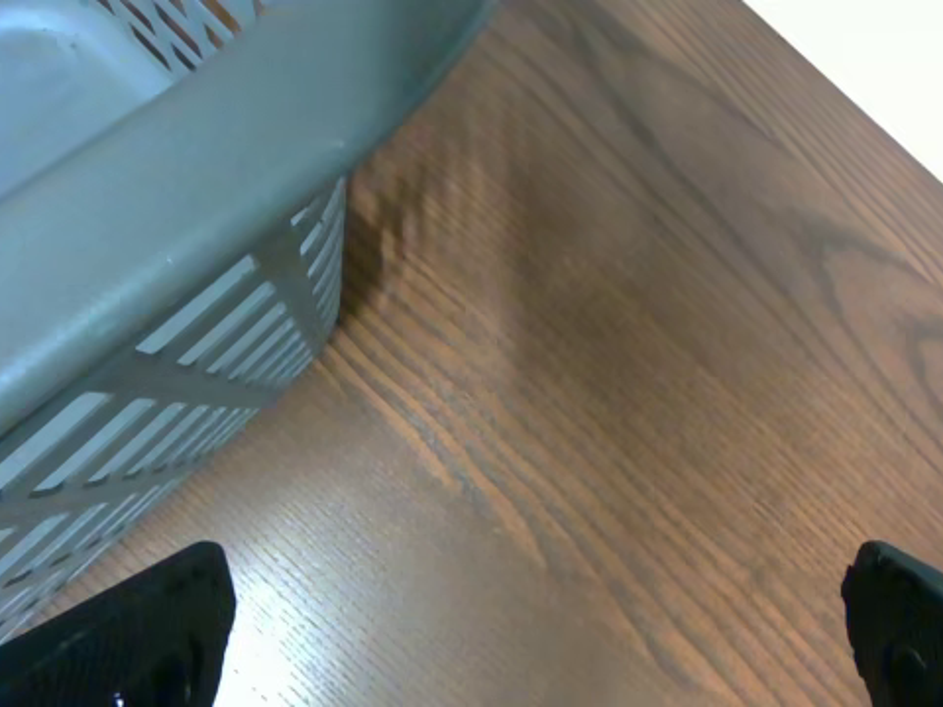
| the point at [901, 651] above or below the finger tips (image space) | below |
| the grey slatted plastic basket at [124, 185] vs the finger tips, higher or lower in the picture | higher |
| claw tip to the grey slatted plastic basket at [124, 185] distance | 7.7 cm |
